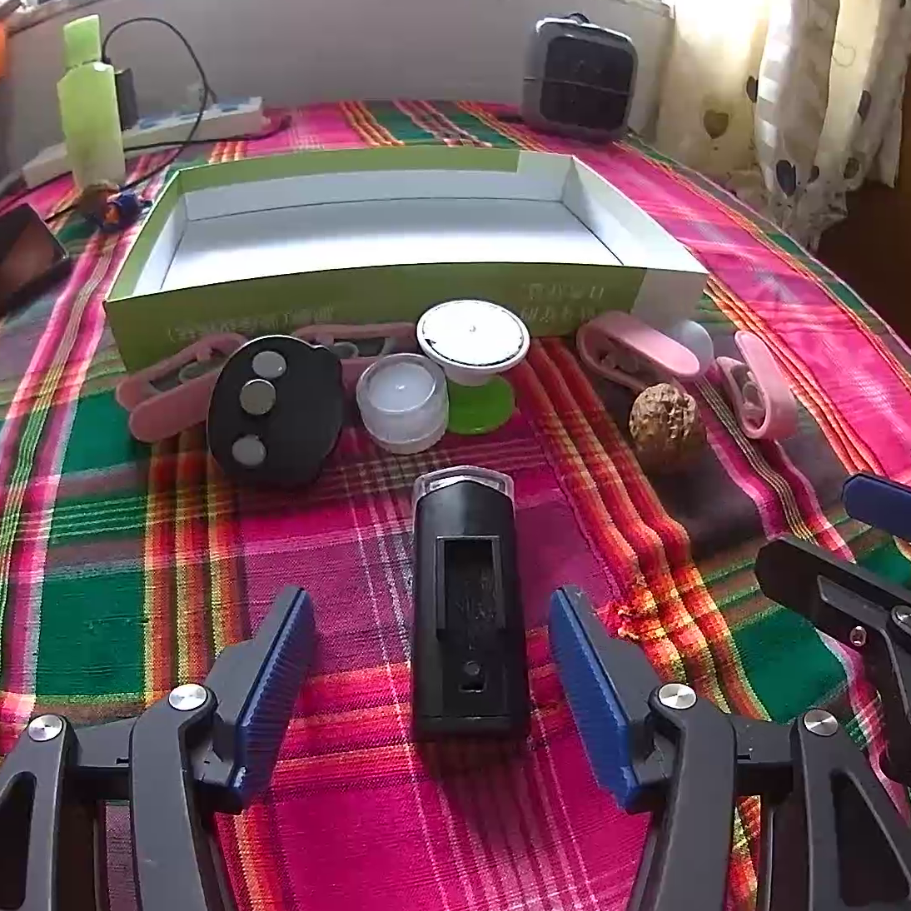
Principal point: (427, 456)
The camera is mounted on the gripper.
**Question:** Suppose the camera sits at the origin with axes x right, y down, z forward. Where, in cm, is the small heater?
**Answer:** 14.8, -38.5, 38.8

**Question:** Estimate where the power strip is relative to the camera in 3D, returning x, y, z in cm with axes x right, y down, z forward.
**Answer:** -17.6, -32.4, 37.5

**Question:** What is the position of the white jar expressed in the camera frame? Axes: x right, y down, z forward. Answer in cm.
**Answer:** -0.8, -1.9, 14.8

